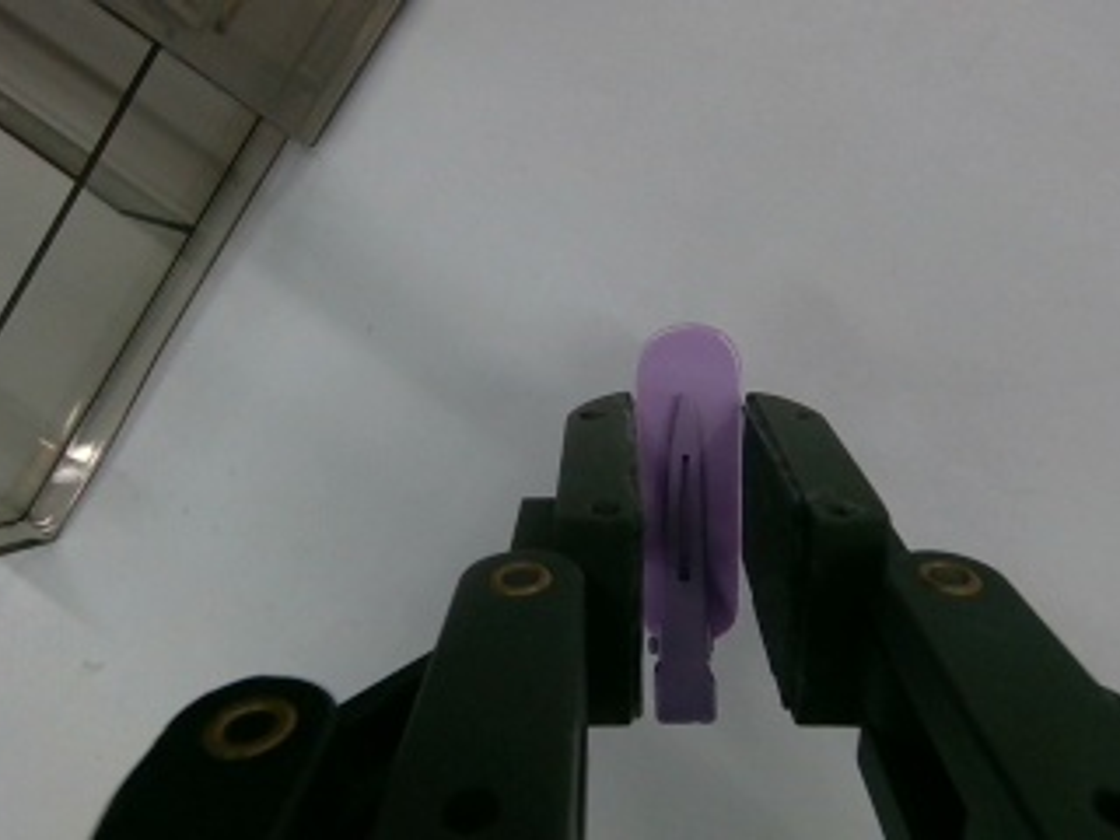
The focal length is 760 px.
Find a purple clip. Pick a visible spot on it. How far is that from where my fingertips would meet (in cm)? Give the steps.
Where the fingertips would meet: pixel (688, 464), depth ~ 11.2 cm
Purple clip: pixel (687, 393), depth ~ 9.0 cm
Forward = object depth - fingertip depth = 9.0 - 11.2 = -2.2 cm
Right of the fingertips ~ -0.2 cm
Down from the fingertips ~ -1.0 cm
Straight-line distance = sqrt(forward**2 + right**2 + down**2) = sqrt((-2.2)**2 + (-0.2)**2 + (-1.0)**2) = 2.4 cm
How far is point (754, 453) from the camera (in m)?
0.088
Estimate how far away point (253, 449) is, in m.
0.139
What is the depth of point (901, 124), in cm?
13.0
